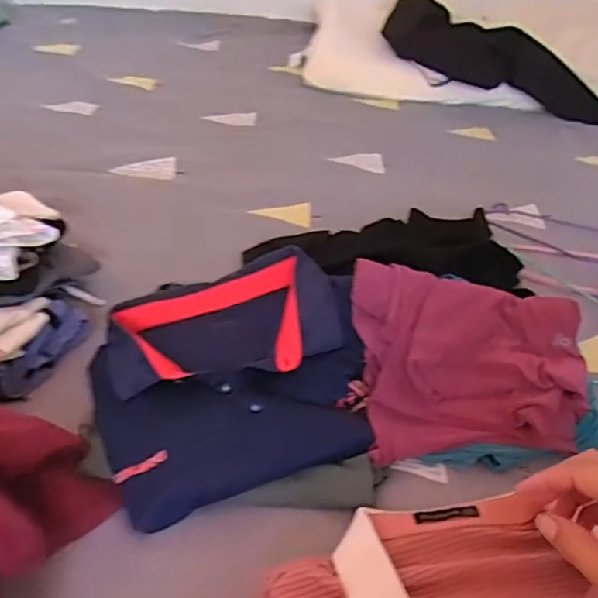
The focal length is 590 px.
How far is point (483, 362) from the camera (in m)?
0.538
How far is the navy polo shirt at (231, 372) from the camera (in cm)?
56.9
